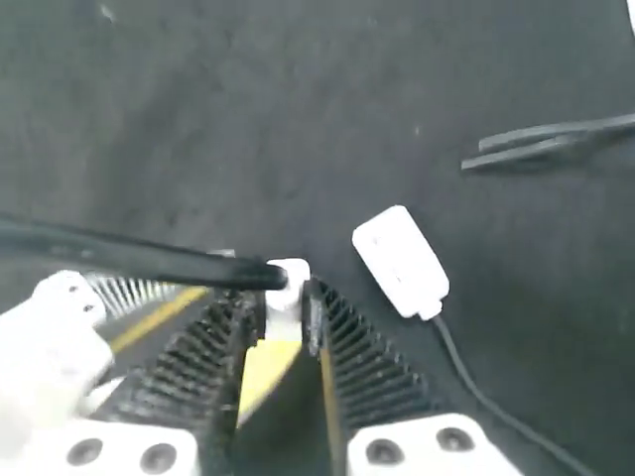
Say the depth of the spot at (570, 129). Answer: About 22.7 cm from the camera.
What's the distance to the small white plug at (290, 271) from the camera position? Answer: Somewhere near 13.4 cm.
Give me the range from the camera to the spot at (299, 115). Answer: Close to 24.4 cm.
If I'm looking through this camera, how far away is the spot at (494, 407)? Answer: Close to 23.2 cm.
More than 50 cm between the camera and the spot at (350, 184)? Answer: no
